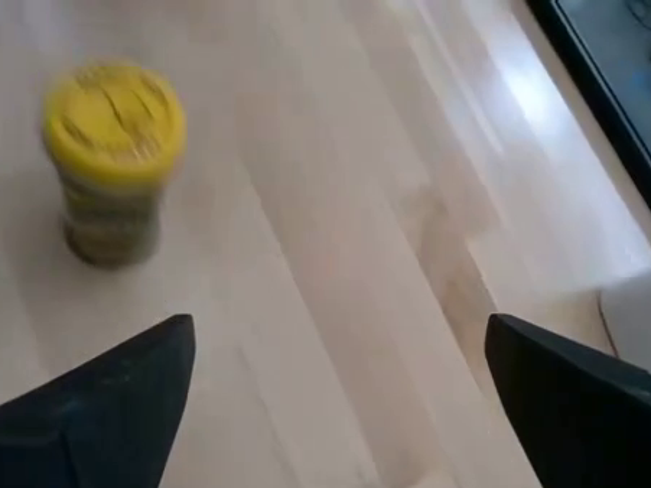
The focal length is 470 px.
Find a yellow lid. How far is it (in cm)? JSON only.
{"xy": [116, 114], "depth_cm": 16.5}
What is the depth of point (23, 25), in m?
0.280
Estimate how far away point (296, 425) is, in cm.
26.2
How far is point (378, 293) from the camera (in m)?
0.309
